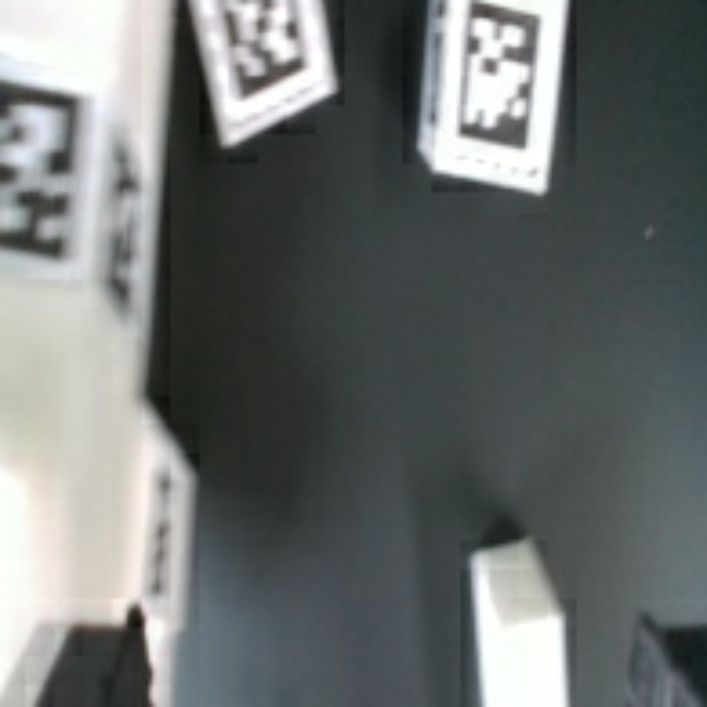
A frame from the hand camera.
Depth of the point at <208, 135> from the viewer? 185 millimetres
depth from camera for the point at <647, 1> 181 millimetres
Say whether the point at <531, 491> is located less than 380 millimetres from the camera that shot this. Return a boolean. true
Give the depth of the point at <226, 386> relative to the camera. 199 millimetres
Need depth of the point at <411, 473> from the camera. 207 millimetres
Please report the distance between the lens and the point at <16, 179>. 111 millimetres
